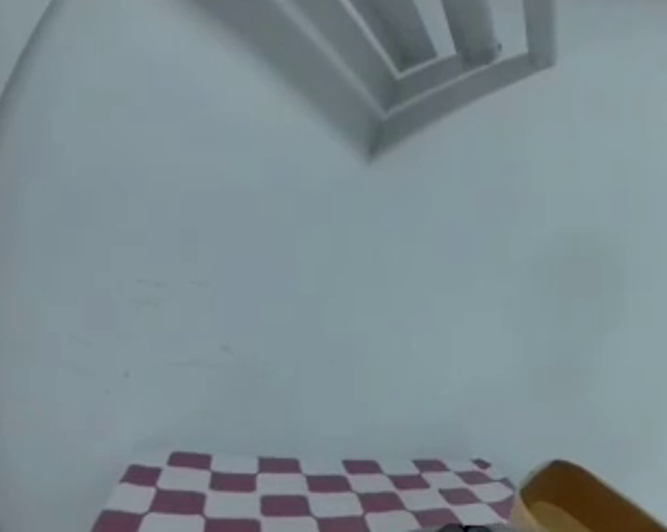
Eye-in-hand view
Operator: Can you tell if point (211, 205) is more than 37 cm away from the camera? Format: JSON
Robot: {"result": true}
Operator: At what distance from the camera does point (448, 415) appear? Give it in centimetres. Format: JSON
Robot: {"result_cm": 81.7}
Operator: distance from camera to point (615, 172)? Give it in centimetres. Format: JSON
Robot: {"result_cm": 71.4}
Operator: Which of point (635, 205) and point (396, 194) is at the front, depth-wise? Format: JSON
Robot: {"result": "point (635, 205)"}
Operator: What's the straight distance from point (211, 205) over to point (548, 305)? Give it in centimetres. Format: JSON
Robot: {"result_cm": 82.9}
